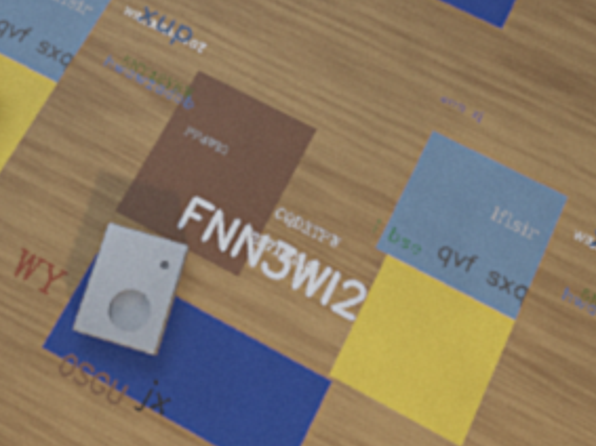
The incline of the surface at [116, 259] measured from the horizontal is 0°.
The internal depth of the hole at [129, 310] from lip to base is 7 millimeters.
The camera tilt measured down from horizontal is 77°.
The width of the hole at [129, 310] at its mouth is 23 millimeters.
